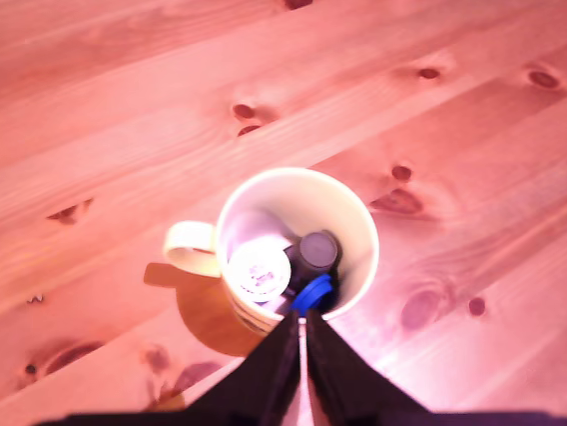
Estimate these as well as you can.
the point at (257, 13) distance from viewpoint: 15.6 inches
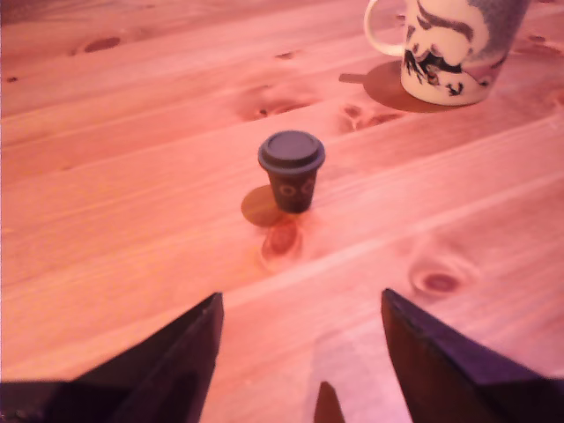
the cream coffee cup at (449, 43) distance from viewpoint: 10.7 inches
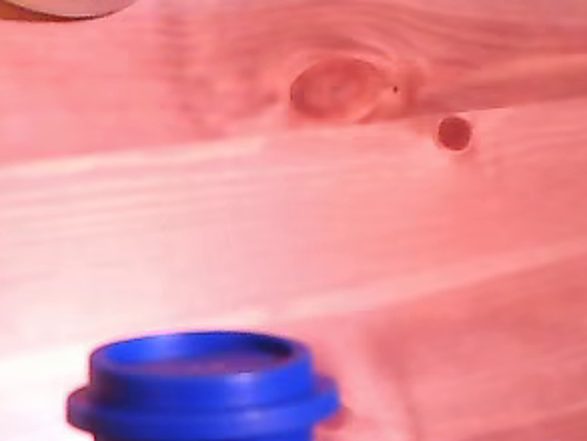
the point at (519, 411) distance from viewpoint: 10.2 inches
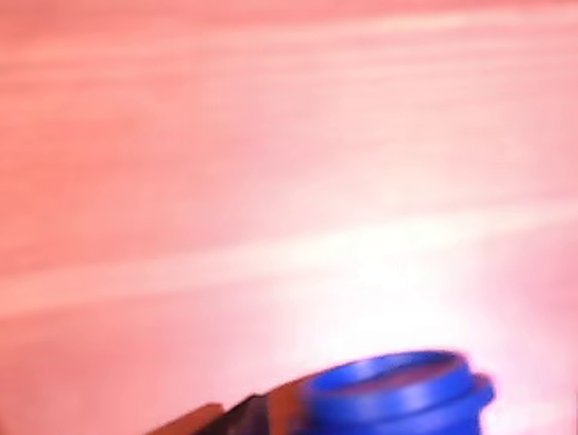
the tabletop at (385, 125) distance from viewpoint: 6.8 inches
